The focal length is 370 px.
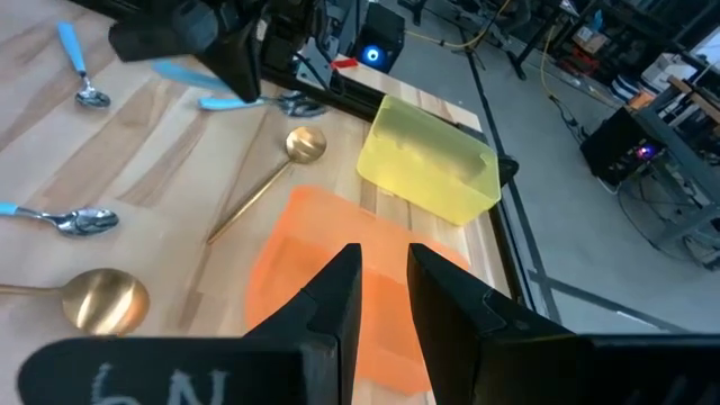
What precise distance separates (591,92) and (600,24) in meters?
0.823

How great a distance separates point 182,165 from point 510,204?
2.239 metres

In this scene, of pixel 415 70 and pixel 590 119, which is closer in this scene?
pixel 415 70

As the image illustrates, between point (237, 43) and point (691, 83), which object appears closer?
point (237, 43)

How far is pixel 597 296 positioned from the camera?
2.025 m

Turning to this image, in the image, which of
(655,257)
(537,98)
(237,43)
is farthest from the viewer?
(537,98)

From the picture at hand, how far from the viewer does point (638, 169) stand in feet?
10.052

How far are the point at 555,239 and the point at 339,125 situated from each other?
2.144m

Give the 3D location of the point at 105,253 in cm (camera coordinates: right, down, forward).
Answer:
(-20.1, 4.3, 28.9)

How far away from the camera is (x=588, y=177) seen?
3.099 metres

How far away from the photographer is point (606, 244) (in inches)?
96.63

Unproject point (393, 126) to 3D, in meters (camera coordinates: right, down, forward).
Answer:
(0.053, -0.110, 0.556)

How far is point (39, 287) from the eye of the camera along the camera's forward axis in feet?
0.840

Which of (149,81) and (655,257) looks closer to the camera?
(149,81)

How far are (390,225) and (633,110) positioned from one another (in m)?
3.689

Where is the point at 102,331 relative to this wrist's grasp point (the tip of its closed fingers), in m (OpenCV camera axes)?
(-0.185, 0.072, 0.140)

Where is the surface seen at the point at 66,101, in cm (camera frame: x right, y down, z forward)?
(-29.7, -9.9, 36.9)

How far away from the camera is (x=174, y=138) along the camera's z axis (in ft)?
1.299

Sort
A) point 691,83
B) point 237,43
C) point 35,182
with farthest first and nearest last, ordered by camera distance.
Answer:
point 691,83
point 35,182
point 237,43

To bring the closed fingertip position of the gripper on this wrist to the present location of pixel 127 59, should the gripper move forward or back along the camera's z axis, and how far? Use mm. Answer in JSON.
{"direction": "forward", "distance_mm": 102}

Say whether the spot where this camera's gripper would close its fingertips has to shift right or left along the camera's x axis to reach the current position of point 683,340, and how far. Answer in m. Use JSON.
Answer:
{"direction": "right", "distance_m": 0.022}

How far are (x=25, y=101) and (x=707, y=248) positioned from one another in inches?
158.89

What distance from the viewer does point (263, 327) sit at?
0.061 meters

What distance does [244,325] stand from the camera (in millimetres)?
297

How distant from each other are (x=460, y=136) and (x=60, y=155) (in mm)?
475

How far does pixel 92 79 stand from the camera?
1.319 feet

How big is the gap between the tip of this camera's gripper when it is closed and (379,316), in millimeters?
263
